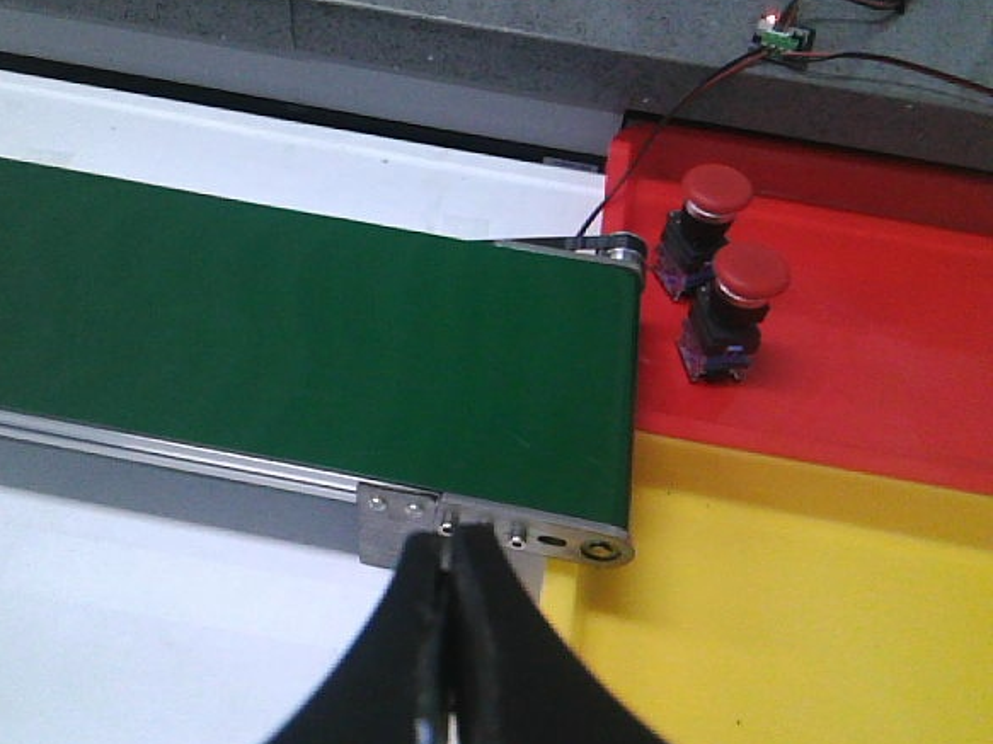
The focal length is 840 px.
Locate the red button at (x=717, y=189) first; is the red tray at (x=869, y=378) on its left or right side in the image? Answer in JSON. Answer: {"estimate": "right"}
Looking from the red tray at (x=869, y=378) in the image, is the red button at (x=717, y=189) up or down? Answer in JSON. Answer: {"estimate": "up"}
